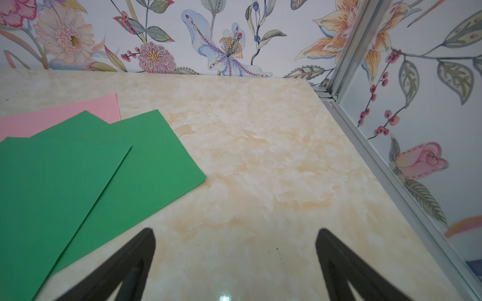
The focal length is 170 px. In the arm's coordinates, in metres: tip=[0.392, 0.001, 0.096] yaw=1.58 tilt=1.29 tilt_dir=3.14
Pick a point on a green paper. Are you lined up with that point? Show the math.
Green paper: at (56, 176)
Where the gripper would land if lowered vertically: (231, 278)
Offset right in the image: about -0.226 m
Offset up in the image: about 0.093 m
Image right, in the arm's axes = (cos(yaw), sin(yaw)) = (cos(1.58), sin(1.58)) = (-0.009, 1.000)
Image up, in the arm's axes = (-sin(yaw), cos(yaw)) = (-1.000, -0.009)
Move = offset right * image right + offset up * image up = -0.226 * (-0.009, 1.000) + 0.093 * (-1.000, -0.009) = (-0.091, -0.227) m
Target = tip + move = (0.392, 0.001) + (-0.091, -0.227) = (0.301, -0.226) m
Distance to move = sqrt((-0.091)^2 + (-0.227)^2) = 0.245 m
Lined up (within 0.02 m)? 0.245 >= 0.02, so no
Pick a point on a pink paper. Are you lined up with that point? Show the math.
Pink paper: at (108, 112)
Where the gripper would land if lowered vertically: (231, 278)
Offset right in the image: about -0.236 m
Offset up in the image: about 0.227 m
Image right, in the arm's axes = (cos(yaw), sin(yaw)) = (cos(1.58), sin(1.58)) = (-0.009, 1.000)
Image up, in the arm's axes = (-sin(yaw), cos(yaw)) = (-1.000, -0.009)
Move = offset right * image right + offset up * image up = -0.236 * (-0.009, 1.000) + 0.227 * (-1.000, -0.009) = (-0.225, -0.238) m
Target = tip + move = (0.392, 0.001) + (-0.225, -0.238) = (0.167, -0.237) m
Distance to move = sqrt((-0.225)^2 + (-0.238)^2) = 0.328 m
Lined up (within 0.02 m)? 0.328 >= 0.02, so no
